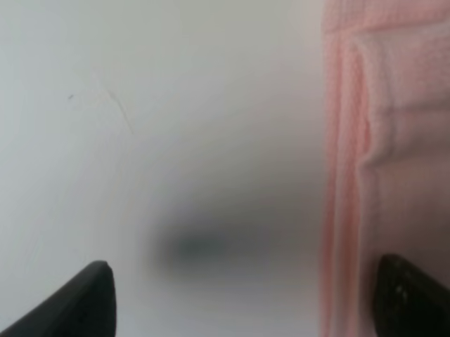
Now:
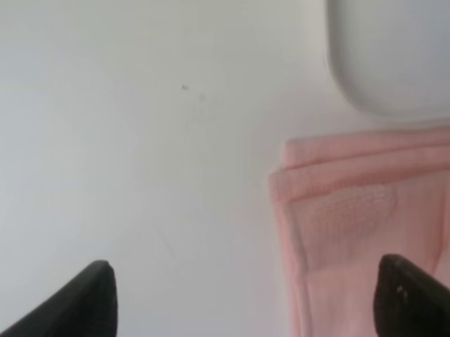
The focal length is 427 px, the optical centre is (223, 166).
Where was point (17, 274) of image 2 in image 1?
out of view
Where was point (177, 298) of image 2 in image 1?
[150, 211]
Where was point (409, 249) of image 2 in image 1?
out of view
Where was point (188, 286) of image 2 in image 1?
[168, 191]
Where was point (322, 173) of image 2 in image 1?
out of view
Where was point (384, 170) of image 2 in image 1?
out of view
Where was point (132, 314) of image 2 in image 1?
[73, 236]
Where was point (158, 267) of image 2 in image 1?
[117, 158]
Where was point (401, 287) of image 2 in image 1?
on the gripper
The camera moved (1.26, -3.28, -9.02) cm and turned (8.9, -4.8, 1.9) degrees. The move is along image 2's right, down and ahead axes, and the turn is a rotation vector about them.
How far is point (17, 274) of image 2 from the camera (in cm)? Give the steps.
Match in image 1: out of view, so can't triangulate
Depth by eye ≈ 21.4 cm
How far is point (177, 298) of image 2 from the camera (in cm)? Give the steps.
Match in image 1: (150, 211)
Lens distortion: small
Without the rotation = (150, 211) rotated by (-8.9, 4.8, -1.9) degrees = (188, 281)
Disparity in y = 281 - 298 = -17 px
Pixels from centre = 281 - 166 = 115 px
Depth = (focal length * move down - pixels from centre * move ahead) / disparity = (427 * (-3.28) - 115 * (-9.02)) / (-17) = (-1400.56 - (-1037.3)) / (-17) = -363.26 / (-17) = 21.4 cm
